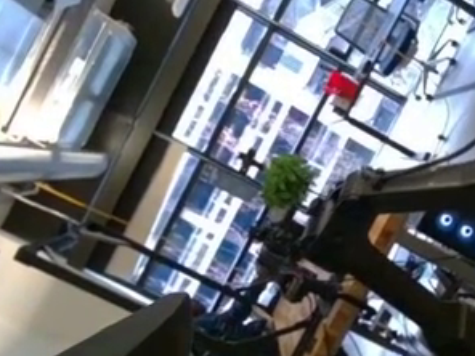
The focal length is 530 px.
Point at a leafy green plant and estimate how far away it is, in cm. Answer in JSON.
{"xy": [289, 172], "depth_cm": 188.6}
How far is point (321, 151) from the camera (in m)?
4.332
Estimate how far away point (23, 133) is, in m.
3.447
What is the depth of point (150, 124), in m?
4.201
